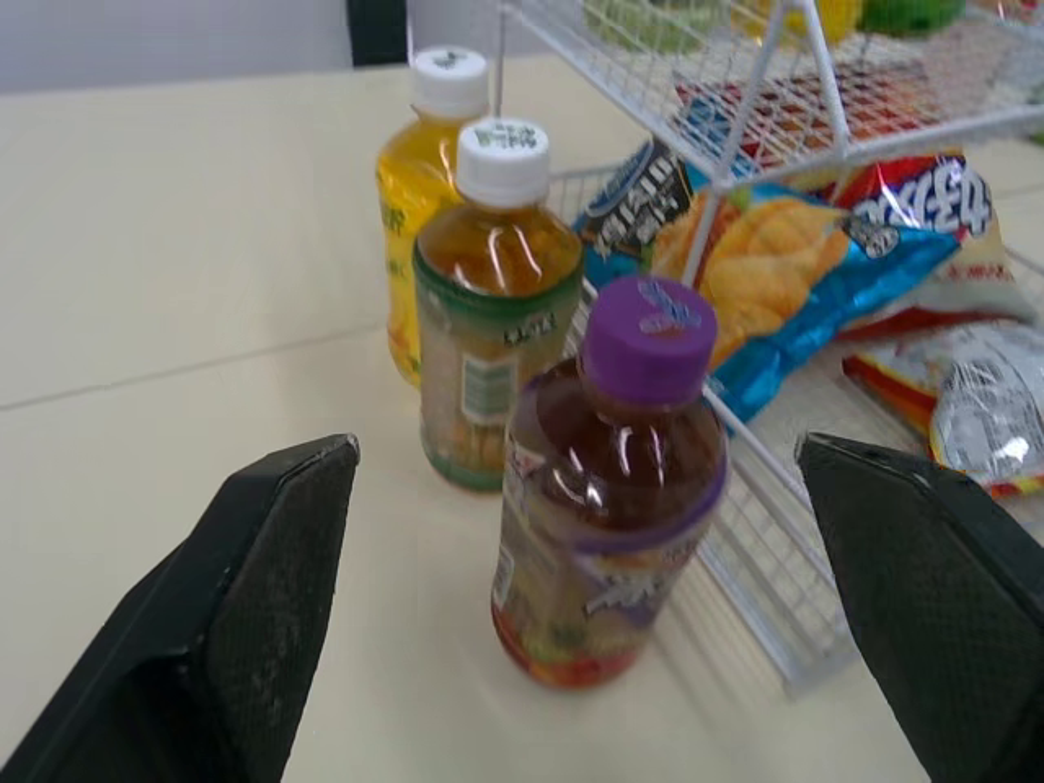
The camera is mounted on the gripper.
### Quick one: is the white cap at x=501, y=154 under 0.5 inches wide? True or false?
False

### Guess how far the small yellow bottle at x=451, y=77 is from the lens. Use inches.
9.4 inches

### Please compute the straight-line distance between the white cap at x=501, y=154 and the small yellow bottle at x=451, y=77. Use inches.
2.5 inches

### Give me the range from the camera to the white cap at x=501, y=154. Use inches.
7.8 inches

